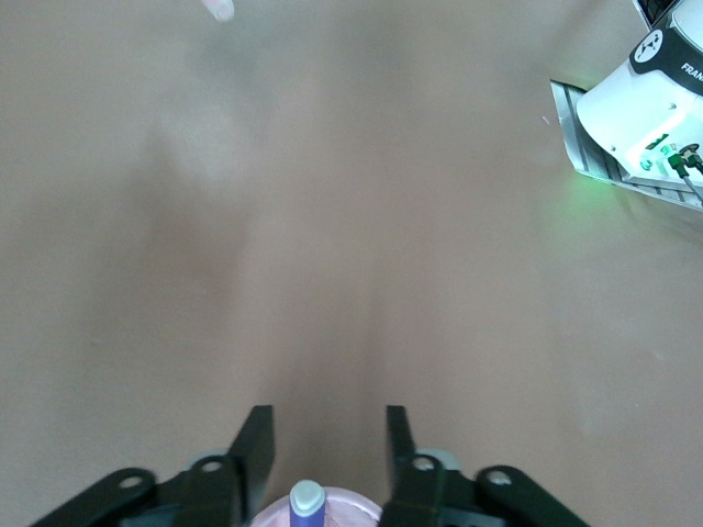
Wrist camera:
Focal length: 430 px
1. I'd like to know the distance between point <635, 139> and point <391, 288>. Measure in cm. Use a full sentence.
Point <635, 139> and point <391, 288> sit about 42.5 centimeters from each other.
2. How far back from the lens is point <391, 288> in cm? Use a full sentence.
Seen from the camera, point <391, 288> lies at a depth of 38.6 centimeters.
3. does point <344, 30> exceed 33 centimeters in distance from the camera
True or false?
True.
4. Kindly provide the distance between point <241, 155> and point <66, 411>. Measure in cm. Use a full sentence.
In the real scene, point <241, 155> and point <66, 411> are separated by 25.7 centimeters, point to point.
